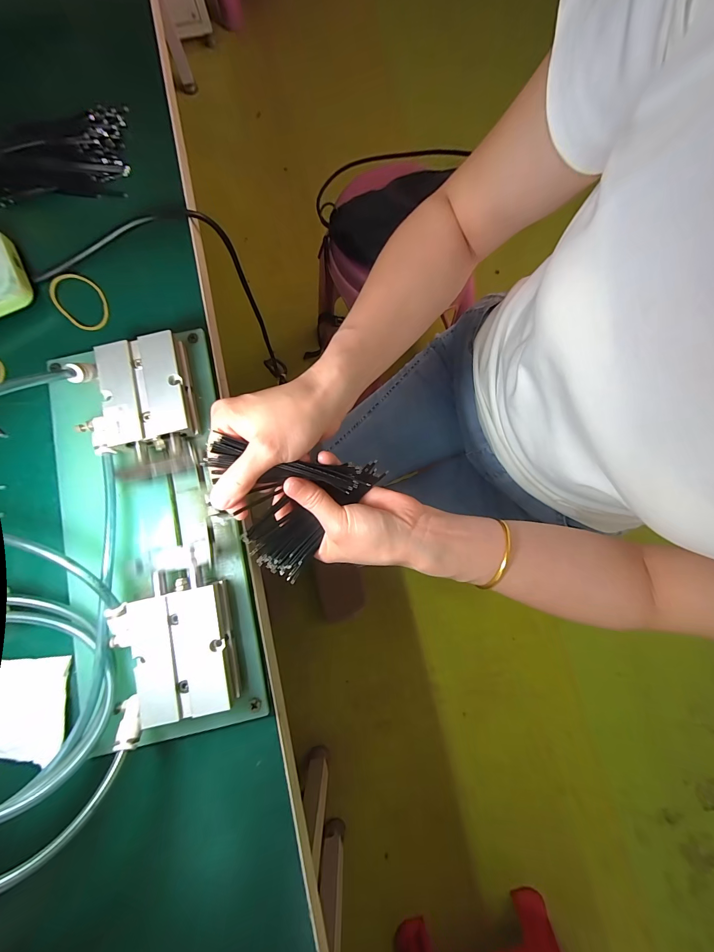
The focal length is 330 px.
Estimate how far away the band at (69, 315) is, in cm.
26.6
